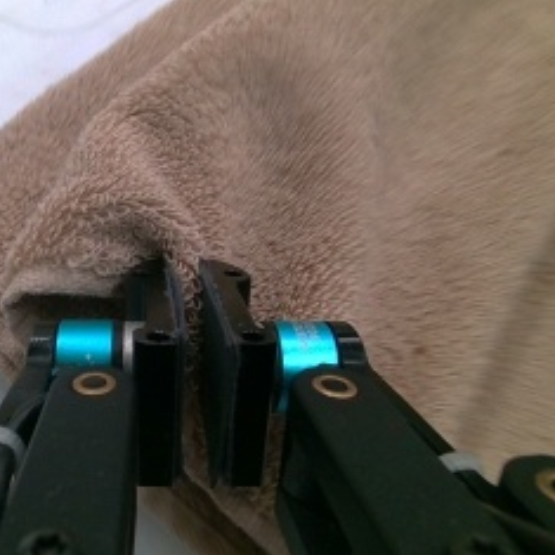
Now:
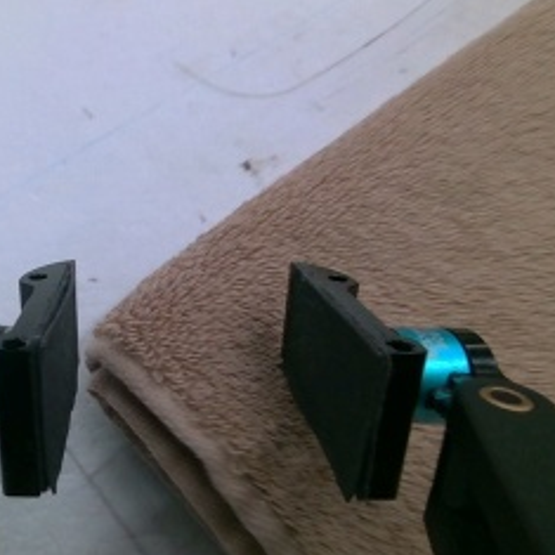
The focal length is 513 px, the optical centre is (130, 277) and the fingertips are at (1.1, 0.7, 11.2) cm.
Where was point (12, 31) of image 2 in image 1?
out of view
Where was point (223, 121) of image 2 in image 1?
[32, 56]
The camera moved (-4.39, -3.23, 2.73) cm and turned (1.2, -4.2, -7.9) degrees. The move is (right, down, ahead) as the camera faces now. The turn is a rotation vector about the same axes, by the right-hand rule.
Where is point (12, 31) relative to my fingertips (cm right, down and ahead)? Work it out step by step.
Match in image 1: out of view, so can't triangulate
Estimated depth ≈ 19.8 cm
Right of the camera = (x − centre x) × depth ÷ focal length = (12 − 130) × 19.8 ÷ 513 = -4.6 cm
Down from the camera = (y − centre y) × depth ÷ focal length = (31 − 277) × 19.8 ÷ 513 = -9.5 cm
Offset = (right, down, depth) − fingertips = (-4.6, -9.5, 19.8) − (1.1, 0.7, 11.2) = (-5.7, -10.2, 8.6) cm
Would the fingertips close on that exact spot? no
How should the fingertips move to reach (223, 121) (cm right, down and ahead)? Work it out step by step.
Match in image 1: (32, 56)
Lens distortion: small
With the camera's turn undone = (32, 56) rotated by (-1.2, 4.2, 7.9) degrees = (101, 62)
Parallax in x = 101 − 223 = -122 px
Pixels from centre = 101 − 130 = -29 px
Depth = (focal length × move right − pixels from centre × move ahead) ÷ parallax = (513 × (-4.39) − (-29) × 2.73) ÷ (-122) = (-2252.07 − (-79.17)) ÷ (-122) = -2172.9 ÷ (-122) = 17.8 cm
Right of the camera = (x − centre x) × depth ÷ focal length = (223 − 130) × 17.8 ÷ 513 = 3.2 cm
Down from the camera = (y − centre y) × depth ÷ focal length = (121 − 277) × 17.8 ÷ 513 = -5.4 cm
Offset = (right, down, depth) − fingertips = (3.2, -5.4, 17.8) − (1.1, 0.7, 11.2) = (2.1, -6.1, 6.6) cm
Would the fingertips close on that exact spot? no
